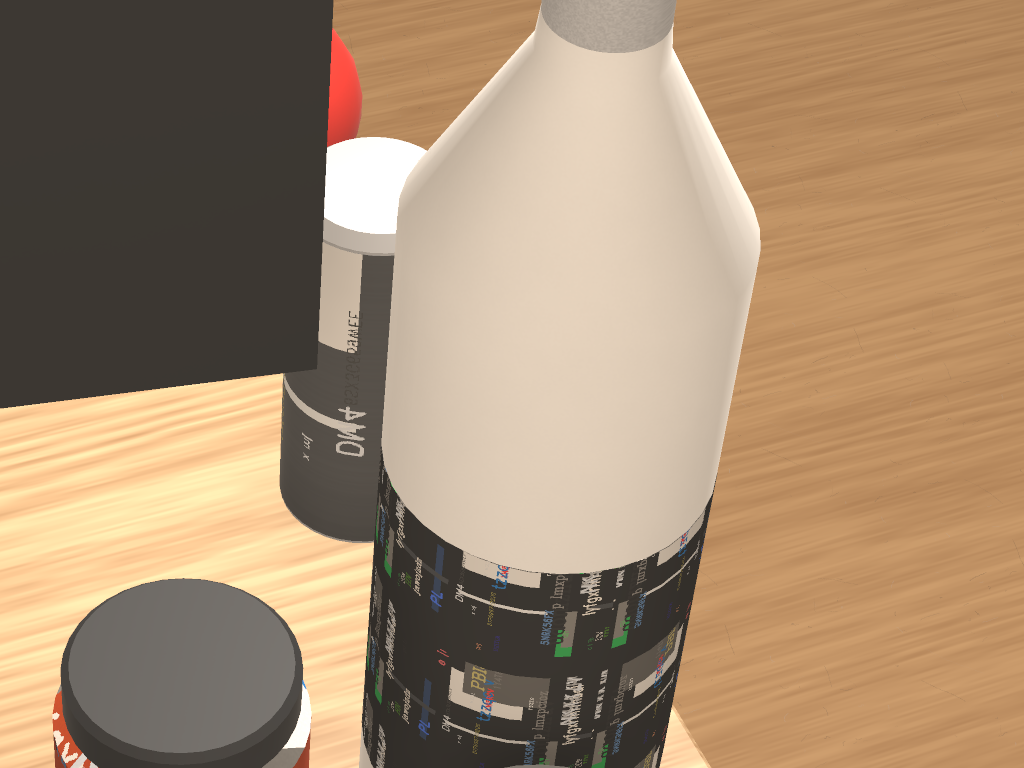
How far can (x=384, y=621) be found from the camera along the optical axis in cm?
72.5

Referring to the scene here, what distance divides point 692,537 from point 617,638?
33 mm

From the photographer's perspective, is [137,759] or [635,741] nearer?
[137,759]

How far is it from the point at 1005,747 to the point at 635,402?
1.043 m

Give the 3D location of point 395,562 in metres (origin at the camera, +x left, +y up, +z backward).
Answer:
(0.030, -0.047, -0.704)

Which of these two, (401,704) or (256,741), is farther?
(401,704)

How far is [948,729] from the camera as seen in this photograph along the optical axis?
1626mm

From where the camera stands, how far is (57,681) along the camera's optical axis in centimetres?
83.3

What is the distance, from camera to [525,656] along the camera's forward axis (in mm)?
695

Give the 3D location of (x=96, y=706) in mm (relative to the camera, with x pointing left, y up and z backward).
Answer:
(102, -79, -661)

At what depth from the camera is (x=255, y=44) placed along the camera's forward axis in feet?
2.296

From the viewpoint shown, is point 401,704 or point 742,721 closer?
point 401,704

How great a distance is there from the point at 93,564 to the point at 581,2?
1.137 feet

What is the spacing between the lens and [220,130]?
71.7 cm

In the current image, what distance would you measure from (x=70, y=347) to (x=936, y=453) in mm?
1117

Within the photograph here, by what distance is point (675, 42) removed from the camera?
2.099 meters

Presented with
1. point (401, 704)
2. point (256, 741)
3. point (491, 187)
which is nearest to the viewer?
point (491, 187)

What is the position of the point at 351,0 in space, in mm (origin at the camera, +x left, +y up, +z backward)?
(125, 299, -2103)

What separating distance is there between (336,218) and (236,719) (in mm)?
187

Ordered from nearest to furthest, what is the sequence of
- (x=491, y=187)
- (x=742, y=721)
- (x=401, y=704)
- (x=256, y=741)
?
1. (x=491, y=187)
2. (x=256, y=741)
3. (x=401, y=704)
4. (x=742, y=721)

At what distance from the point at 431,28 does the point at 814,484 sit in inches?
21.05

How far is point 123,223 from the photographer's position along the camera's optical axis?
28.75 inches

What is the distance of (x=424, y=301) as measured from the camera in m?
0.635
